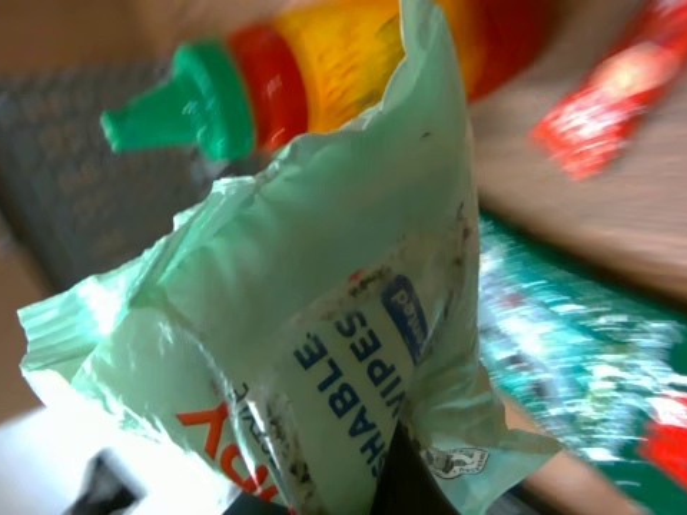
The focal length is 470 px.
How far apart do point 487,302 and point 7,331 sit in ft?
3.06

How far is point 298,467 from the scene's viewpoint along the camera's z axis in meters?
0.07

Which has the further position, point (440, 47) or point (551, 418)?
point (551, 418)

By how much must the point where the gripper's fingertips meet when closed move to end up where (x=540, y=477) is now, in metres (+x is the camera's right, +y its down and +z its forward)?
(0.150, 0.133, 0.255)

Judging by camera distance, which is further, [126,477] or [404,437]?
[126,477]

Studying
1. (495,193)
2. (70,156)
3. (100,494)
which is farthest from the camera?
(100,494)

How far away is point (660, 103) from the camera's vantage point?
0.17 metres

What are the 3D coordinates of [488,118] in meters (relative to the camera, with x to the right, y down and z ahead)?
(0.078, -0.075, 0.249)

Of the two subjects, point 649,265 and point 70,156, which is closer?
point 649,265

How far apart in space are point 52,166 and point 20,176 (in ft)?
0.09

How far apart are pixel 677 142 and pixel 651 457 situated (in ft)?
0.51

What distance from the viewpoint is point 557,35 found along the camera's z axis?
0.20 meters

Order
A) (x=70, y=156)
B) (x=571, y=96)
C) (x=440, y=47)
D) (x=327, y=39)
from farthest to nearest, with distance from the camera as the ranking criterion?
(x=70, y=156) → (x=571, y=96) → (x=327, y=39) → (x=440, y=47)

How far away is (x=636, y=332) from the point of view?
0.689 feet

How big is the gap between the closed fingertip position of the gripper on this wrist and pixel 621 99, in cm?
16.4

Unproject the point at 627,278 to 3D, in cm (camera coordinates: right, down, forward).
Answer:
(13.4, 1.0, 21.7)

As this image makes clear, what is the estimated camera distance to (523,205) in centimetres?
25.4

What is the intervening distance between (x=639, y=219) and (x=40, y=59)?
3.145 ft

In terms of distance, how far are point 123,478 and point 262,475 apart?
53.4 centimetres

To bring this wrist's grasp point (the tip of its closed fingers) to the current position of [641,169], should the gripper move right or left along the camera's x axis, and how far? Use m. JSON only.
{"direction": "right", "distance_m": 0.124}

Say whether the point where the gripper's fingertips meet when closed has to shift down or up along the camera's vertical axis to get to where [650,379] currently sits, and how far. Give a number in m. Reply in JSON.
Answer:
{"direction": "down", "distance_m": 0.022}

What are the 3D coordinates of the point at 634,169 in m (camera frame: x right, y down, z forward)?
(0.123, -0.037, 0.193)

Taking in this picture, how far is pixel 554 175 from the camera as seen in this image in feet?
0.75

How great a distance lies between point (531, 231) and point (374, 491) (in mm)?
219

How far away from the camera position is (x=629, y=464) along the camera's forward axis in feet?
0.80

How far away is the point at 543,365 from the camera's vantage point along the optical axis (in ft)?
0.89

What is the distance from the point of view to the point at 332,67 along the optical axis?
0.16 meters
